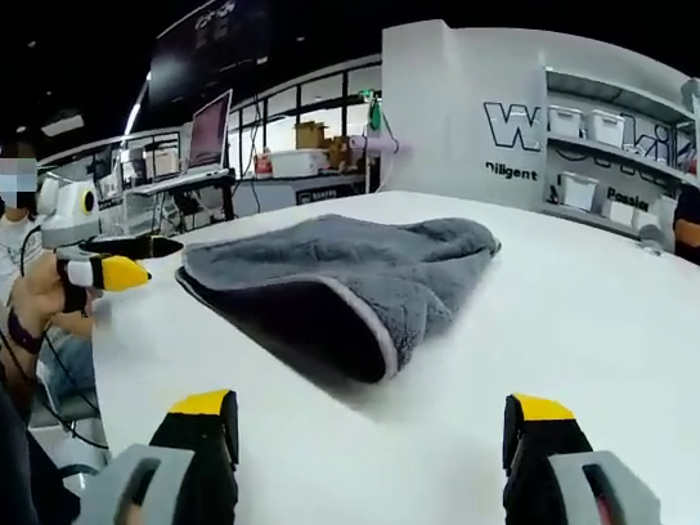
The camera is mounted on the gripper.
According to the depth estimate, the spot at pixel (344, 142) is 284 centimeters from the camera.
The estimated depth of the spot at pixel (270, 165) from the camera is 234 centimeters.
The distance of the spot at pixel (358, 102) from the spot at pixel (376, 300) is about 424 centimeters.
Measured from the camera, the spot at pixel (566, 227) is 60 centimeters away.
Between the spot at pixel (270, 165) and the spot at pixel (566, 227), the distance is 236 centimeters.
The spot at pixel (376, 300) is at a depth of 14 centimeters.
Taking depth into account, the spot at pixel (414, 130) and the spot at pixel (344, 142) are 82 centimeters apart.
